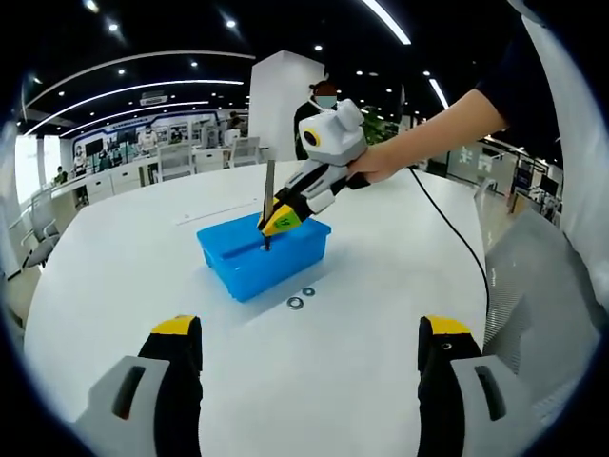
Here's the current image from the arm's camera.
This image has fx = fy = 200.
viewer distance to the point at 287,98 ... 9.2ft
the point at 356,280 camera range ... 0.9ft
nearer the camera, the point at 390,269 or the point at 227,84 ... the point at 390,269
